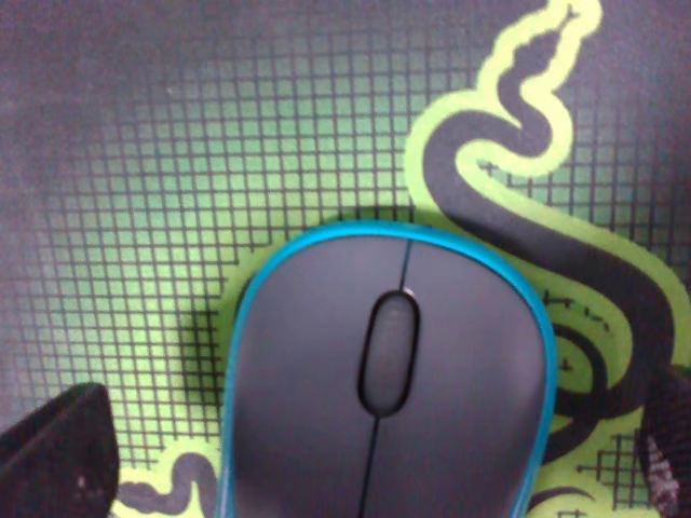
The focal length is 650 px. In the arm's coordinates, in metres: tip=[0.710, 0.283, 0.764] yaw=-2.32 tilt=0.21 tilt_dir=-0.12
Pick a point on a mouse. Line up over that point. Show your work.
Mouse: pixel (392, 372)
Where the gripper would land: (369, 422)
Offset right in the picture ≈ 0.005 m
Offset up in the picture ≈ 0.015 m
Picture right, in the arm's axes = (cos(yaw), sin(yaw)) = (cos(-2.32), sin(-2.32)) = (-0.681, -0.732)
Picture up, in the arm's axes = (-sin(yaw), cos(yaw)) = (0.732, -0.681)
Move = offset right · picture right + offset up · picture up = 0.005 · (-0.681, -0.732) + 0.015 · (0.732, -0.681) = (0.008, -0.014) m
New position = tip + move = (0.710, 0.283) + (0.008, -0.014) = (0.718, 0.269) m
Length of the move = √(0.008² + (-0.014)²) = 0.016 m
Lined up before moving (within 0.02 m)? 0.016 < 0.02, so yes
